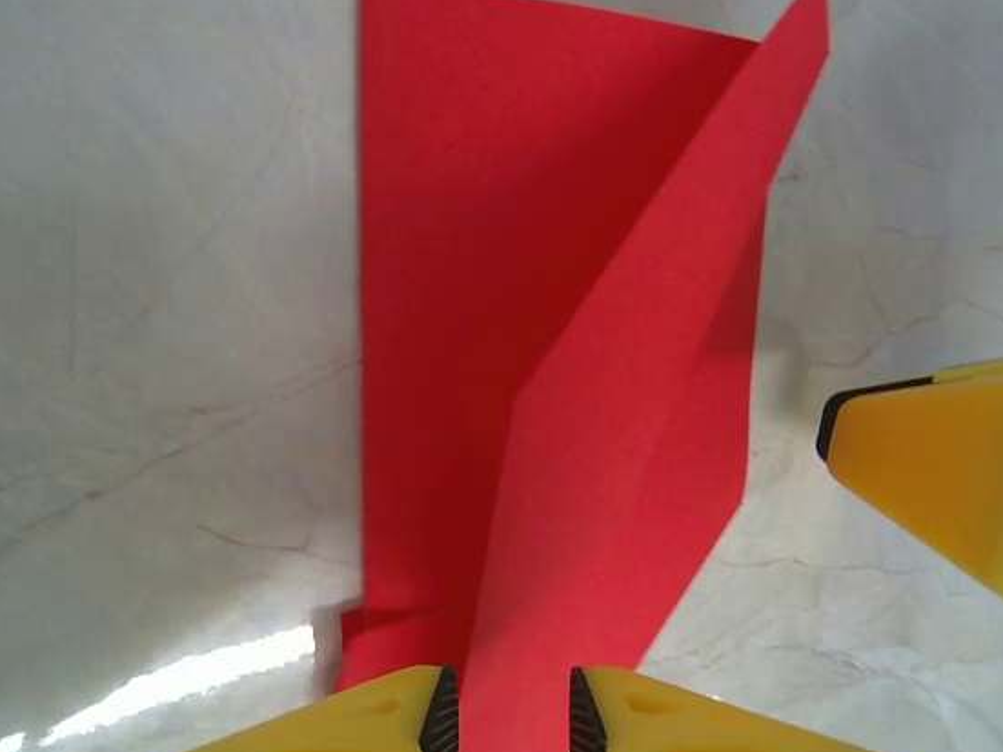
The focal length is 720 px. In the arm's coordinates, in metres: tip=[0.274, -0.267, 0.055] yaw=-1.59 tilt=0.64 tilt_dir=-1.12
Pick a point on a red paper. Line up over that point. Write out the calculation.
Red paper: at (567, 164)
Going straight down, the gripper lands at: (390, 605)
Gap right in the picture ≈ 0.036 m
Gap up in the picture ≈ 0.076 m
Picture right, in the arm's axes = (cos(yaw), sin(yaw)) = (cos(-1.59), sin(-1.59)) = (-0.019, -1.000)
Picture up, in the arm's axes = (-sin(yaw), cos(yaw)) = (1.000, -0.019)
Move = gap right × picture right + gap up × picture up = 0.036 × (-0.019, -1.000) + 0.076 × (1.000, -0.019) = (0.075, -0.037) m
New position = tip + move = (0.274, -0.267) + (0.075, -0.037) = (0.349, -0.304) m
Length of the move = √(0.075² + (-0.037)²) = 0.084 m
Lined up already (within 0.02 m)? 0.084 ≥ 0.02, so no
